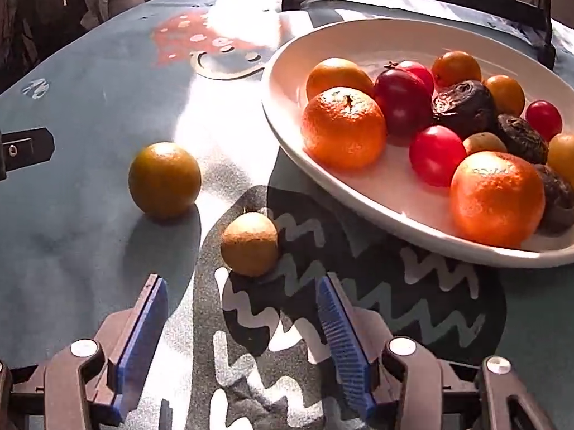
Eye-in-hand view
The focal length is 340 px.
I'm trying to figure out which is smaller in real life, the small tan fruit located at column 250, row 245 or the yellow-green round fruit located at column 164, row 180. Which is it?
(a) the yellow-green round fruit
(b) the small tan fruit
b
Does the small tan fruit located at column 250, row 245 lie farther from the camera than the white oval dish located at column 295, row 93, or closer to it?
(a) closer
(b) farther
a
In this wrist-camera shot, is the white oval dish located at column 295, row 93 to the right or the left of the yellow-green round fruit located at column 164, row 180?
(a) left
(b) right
b
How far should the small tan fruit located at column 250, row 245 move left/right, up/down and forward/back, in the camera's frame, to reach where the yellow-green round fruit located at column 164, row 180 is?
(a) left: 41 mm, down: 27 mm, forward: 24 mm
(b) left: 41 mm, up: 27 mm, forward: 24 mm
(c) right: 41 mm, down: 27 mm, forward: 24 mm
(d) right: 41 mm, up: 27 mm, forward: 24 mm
b
